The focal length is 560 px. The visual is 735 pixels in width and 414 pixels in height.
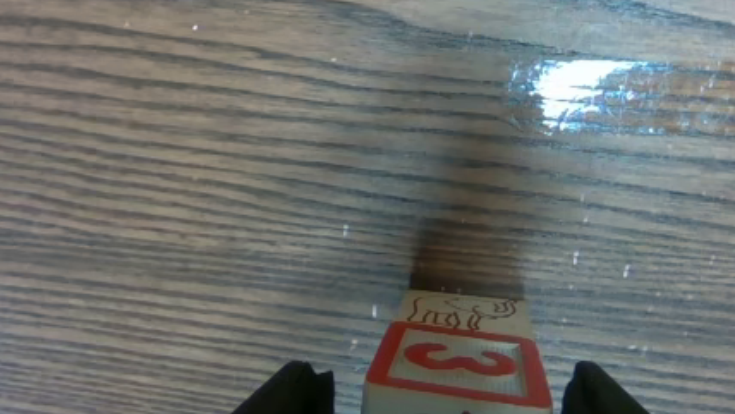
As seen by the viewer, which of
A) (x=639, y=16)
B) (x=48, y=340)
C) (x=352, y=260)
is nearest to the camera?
(x=639, y=16)

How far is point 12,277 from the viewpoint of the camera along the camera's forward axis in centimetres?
16.9

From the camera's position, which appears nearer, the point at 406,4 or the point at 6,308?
the point at 406,4

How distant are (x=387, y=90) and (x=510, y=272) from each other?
2.20 inches

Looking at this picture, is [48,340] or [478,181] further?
[48,340]

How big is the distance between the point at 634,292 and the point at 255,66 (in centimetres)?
11.3

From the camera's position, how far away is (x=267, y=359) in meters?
0.157

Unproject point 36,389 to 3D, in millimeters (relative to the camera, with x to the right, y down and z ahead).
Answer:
(-95, 53, 173)

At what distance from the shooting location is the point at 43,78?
0.160 m

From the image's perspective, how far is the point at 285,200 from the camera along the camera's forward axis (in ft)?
0.492

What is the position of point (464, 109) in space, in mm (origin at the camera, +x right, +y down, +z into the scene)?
(24, -24, 137)

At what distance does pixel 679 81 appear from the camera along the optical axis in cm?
12.6

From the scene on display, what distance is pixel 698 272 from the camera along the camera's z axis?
13.0cm

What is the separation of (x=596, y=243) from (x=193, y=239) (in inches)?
4.19

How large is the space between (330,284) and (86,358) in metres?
0.076

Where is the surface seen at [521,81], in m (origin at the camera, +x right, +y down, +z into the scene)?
(0.038, -0.031, 0.134)

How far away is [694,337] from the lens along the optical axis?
0.433 ft

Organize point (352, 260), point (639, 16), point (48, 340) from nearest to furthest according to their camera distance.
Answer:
point (639, 16)
point (352, 260)
point (48, 340)

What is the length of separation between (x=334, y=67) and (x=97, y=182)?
0.240 ft

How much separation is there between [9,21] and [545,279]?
6.24 inches

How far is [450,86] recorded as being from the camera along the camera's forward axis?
0.137 m

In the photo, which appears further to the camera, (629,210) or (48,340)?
(48,340)

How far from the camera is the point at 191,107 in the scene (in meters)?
0.152
